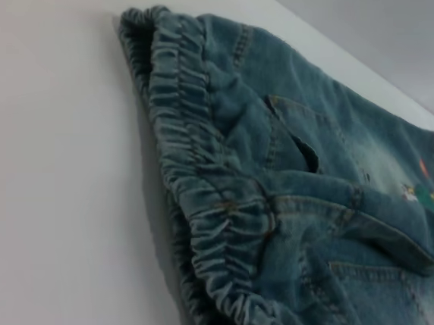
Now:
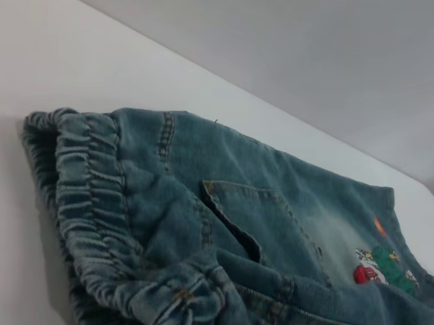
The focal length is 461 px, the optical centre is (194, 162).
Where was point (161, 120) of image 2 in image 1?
[239, 30]
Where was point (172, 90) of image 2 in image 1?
[243, 9]
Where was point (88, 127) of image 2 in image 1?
[180, 26]
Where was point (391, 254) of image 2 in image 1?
[431, 193]
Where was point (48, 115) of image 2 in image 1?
[147, 11]
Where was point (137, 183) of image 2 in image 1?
[219, 82]
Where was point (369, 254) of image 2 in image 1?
[411, 190]
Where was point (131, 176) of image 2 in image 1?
[214, 76]
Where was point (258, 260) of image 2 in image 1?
[315, 170]
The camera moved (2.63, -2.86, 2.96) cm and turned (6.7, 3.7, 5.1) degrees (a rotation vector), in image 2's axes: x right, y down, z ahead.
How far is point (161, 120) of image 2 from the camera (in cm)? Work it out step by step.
Same point in image 1: (239, 30)
Lens distortion: small
Without the rotation = (239, 30) rotated by (-6.7, -3.7, -5.1) degrees = (199, 85)
Disparity in x = 199 - 161 = 38 px
Pixels from centre = 199 - 194 = 5 px
Depth = (focal length × move right - pixels from centre × move ahead) / disparity = (461 × 2.63 - 5 × 2.96) / 38 = (1212.43 - 14.8) / 38 = 1197.63 / 38 = 31.5 cm
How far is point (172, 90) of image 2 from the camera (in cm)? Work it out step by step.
Same point in image 1: (243, 9)
Lens distortion: small
Without the rotation = (243, 9) rotated by (-6.7, -3.7, -5.1) degrees = (201, 65)
Disparity in x = 201 - 172 = 29 px
Pixels from centre = 201 - 194 = 7 px
Depth = (focal length × move right - pixels from centre × move ahead) / disparity = (461 × 2.63 - 7 × 2.96) / 29 = (1212.43 - 20.72) / 29 = 1191.71 / 29 = 41.1 cm
